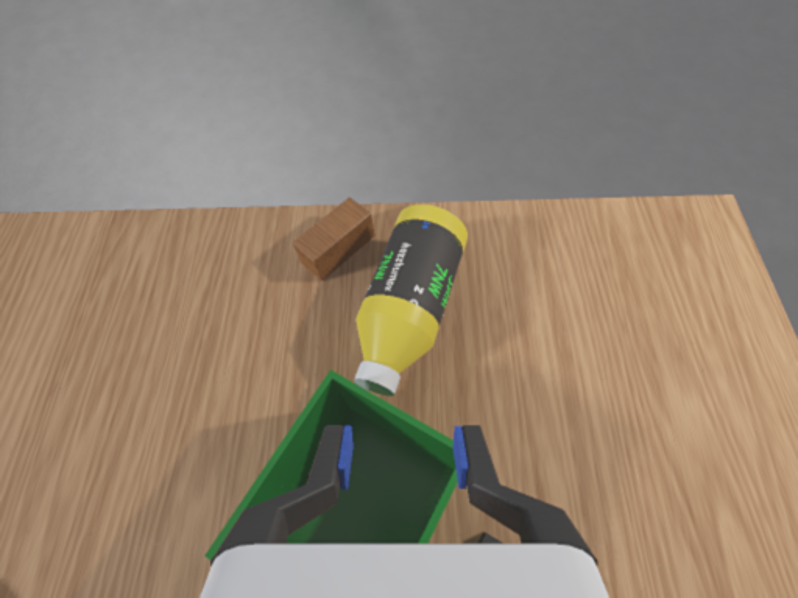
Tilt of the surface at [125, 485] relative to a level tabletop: 0°
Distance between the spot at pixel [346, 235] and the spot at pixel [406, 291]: 9.1cm
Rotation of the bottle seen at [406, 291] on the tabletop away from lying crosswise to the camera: 71°
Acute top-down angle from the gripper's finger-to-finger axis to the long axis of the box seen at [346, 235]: 46°
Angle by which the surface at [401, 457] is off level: 0°
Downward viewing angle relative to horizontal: 62°
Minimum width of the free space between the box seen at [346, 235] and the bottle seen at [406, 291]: 2.4cm
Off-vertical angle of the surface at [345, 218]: 90°
